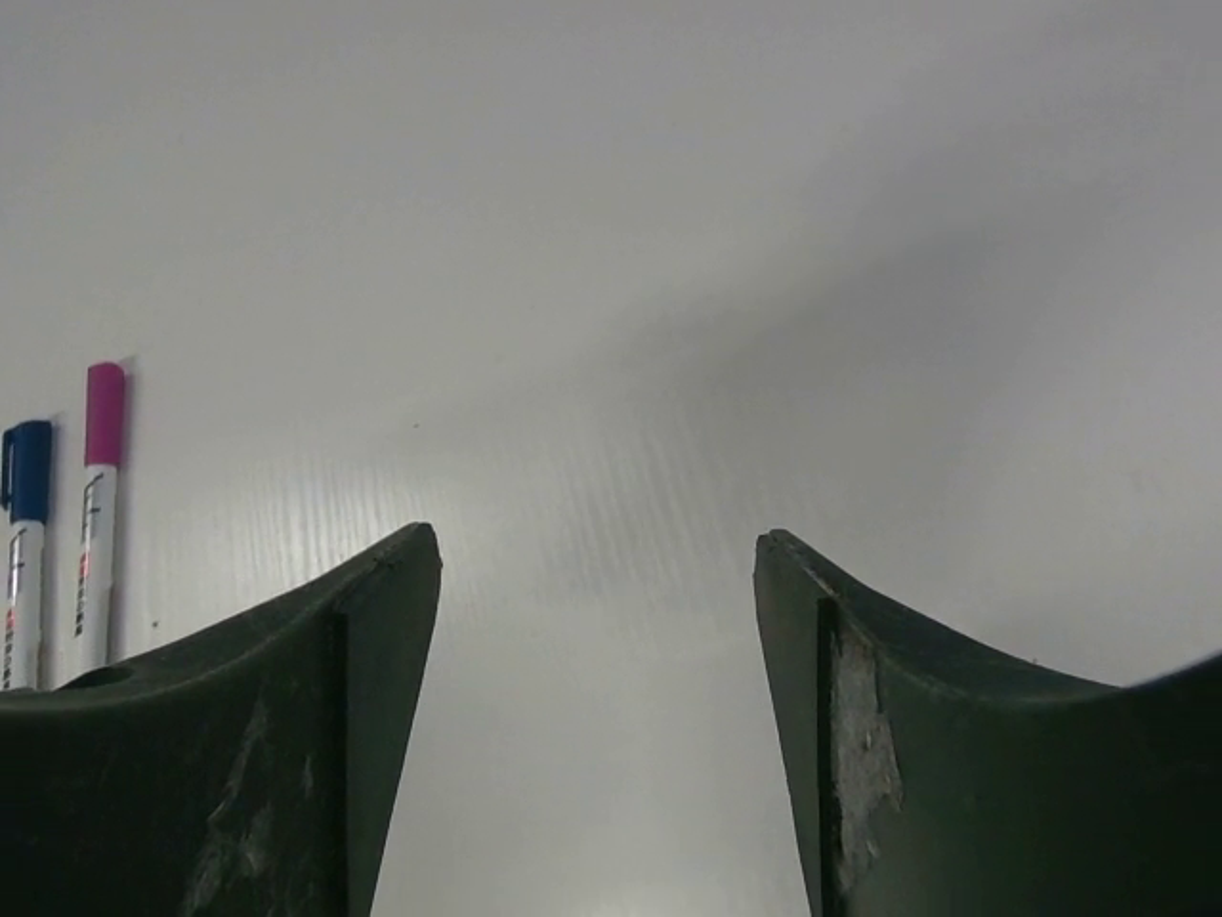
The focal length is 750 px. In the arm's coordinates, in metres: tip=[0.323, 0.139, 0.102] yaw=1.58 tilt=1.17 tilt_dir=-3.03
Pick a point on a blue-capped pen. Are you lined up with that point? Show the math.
Blue-capped pen: at (27, 497)
Going straight down, the gripper lands at: (683, 586)
Gap right in the image ≈ -0.250 m
Gap up in the image ≈ 0.036 m
Image right, in the arm's axes = (cos(yaw), sin(yaw)) = (cos(1.58), sin(1.58)) = (-0.009, 1.000)
Image up, in the arm's axes = (-sin(yaw), cos(yaw)) = (-1.000, -0.009)
Move = gap right * image right + gap up * image up = -0.250 * (-0.009, 1.000) + 0.036 * (-1.000, -0.009) = (-0.034, -0.250) m
New position = tip + move = (0.323, 0.139) + (-0.034, -0.250) = (0.289, -0.111) m
Distance to move = sqrt((-0.034)^2 + (-0.250)^2) = 0.252 m
Lined up (within 0.02 m)? 0.252 >= 0.02, so no
